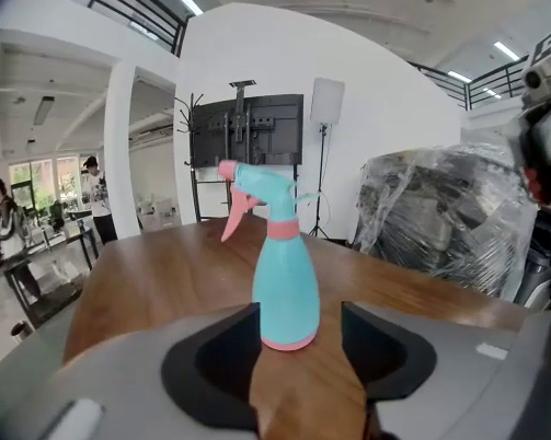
> What distance is there between the spray bottle at 283,277 and the stand at 249,135?
5.0 feet
> Compare the depth of the stand at 249,135 and the spray bottle at 283,277; which is closer to the camera?
The spray bottle
> Estimate the true distance between the counter at 161,277 and pixel 393,95.
7.8 feet
> What distance separates pixel 439,235 from the camera?
1.0 feet
> How much distance separates the camera from the counter at 161,277?
1.0 feet
> I'd like the distance from the camera to pixel 207,108.
5.0 feet
> Is pixel 174,315 or is pixel 351,232 the farther one from the camera?
Pixel 351,232
